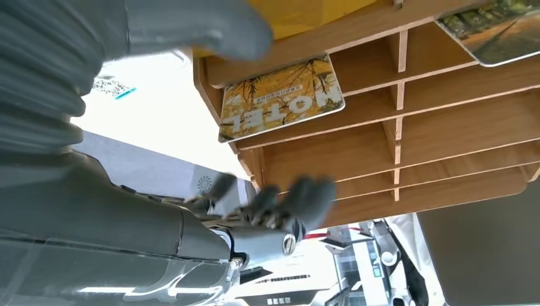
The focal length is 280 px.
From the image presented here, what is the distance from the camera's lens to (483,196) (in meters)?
0.23

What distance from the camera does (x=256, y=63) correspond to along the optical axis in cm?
14.5

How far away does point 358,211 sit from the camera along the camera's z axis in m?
0.25

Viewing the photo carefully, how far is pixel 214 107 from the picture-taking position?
0.16 metres

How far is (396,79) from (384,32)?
29 mm

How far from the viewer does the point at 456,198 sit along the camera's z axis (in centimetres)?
23.4

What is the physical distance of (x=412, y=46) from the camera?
0.15 metres

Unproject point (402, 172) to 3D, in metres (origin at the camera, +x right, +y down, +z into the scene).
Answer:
(0.109, 0.013, 0.225)

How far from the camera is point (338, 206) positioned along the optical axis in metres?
0.26

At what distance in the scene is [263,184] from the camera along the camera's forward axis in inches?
8.95

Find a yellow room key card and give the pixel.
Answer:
(280, 96)

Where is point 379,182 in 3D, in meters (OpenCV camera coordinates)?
(0.091, 0.021, 0.227)
